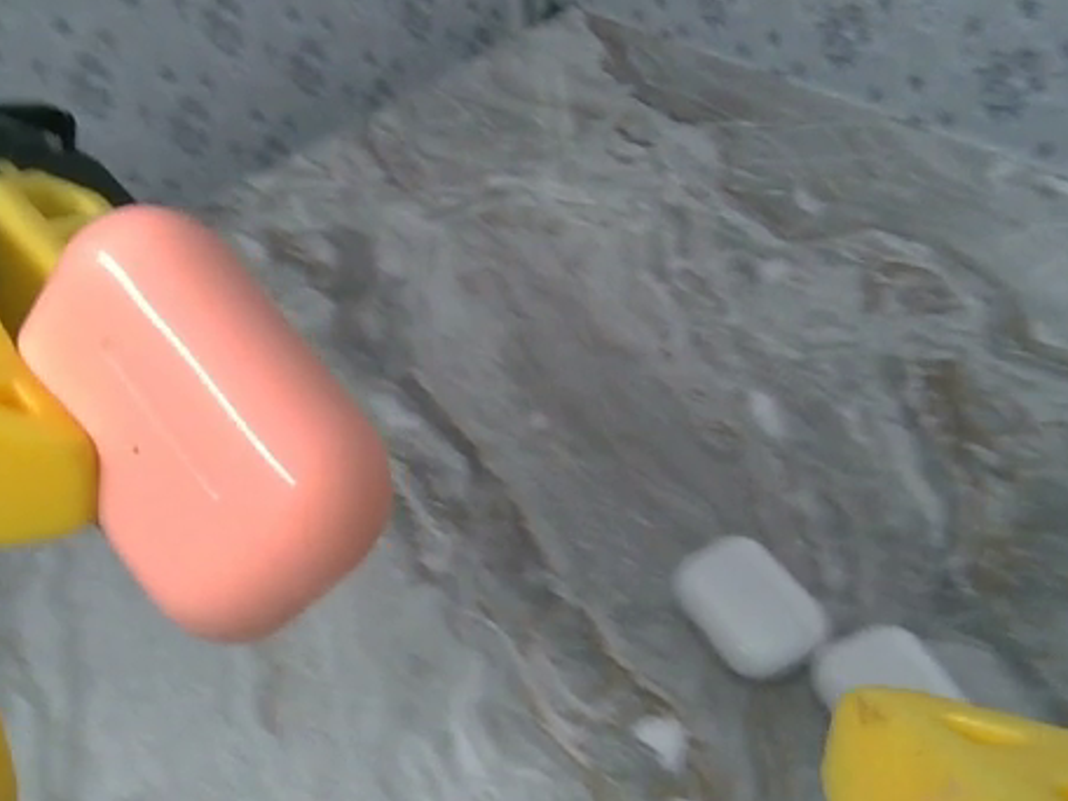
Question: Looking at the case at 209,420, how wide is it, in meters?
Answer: The case at 209,420 has a width of 0.036 m.

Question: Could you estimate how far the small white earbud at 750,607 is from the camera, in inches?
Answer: The small white earbud at 750,607 has a depth from the camera of 14.5 in.

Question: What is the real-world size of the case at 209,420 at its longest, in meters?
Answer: Along its longest axis, the case at 209,420 measures 0.057 m.

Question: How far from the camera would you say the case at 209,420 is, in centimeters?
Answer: The case at 209,420 has a depth from the camera of 11.6 cm.

